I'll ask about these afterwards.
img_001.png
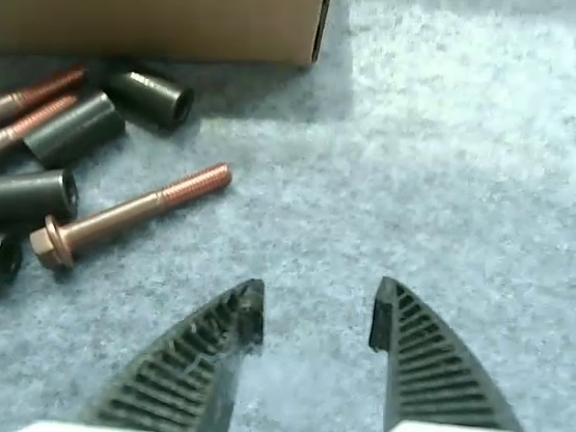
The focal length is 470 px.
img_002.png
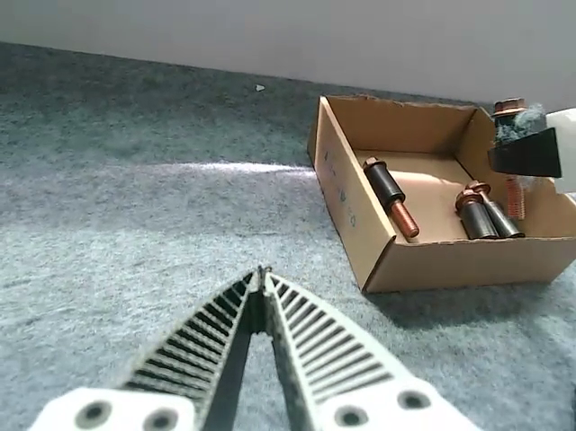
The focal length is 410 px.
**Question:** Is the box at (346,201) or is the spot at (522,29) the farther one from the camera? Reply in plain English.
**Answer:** The spot at (522,29), by depth.

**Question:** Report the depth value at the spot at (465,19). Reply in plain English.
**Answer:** The depth is 42.4 cm.

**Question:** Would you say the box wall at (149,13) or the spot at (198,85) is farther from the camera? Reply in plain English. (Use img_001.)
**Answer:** The spot at (198,85).

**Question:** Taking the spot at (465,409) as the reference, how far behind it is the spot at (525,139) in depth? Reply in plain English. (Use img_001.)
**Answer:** Roughly 12.7 cm farther from the camera.

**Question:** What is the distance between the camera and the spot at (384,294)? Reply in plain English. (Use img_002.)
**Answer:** 25.3 cm or so.

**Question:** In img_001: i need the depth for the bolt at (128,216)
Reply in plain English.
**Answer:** Roughly 17.6 cm from the viewpoint.

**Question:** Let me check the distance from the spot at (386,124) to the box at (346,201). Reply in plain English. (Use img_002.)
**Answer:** Around 11.6 cm, point to point.

